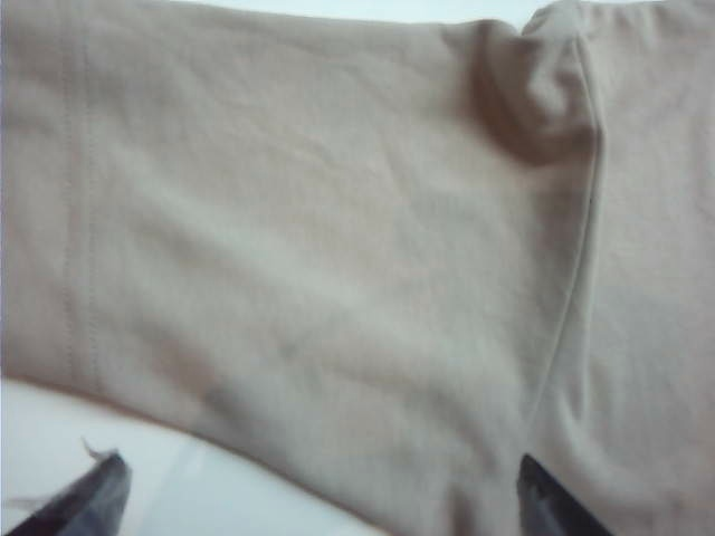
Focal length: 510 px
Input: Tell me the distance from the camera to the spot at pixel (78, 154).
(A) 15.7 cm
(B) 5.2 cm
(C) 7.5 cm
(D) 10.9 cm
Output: (A) 15.7 cm
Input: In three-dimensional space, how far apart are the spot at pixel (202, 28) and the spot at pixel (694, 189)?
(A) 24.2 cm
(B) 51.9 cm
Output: (A) 24.2 cm
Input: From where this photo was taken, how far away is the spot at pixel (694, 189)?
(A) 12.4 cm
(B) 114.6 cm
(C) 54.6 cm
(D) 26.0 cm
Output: (D) 26.0 cm
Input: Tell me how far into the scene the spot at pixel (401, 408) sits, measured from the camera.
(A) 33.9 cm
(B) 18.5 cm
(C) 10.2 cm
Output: (B) 18.5 cm
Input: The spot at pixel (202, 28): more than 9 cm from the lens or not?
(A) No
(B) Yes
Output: (B) Yes
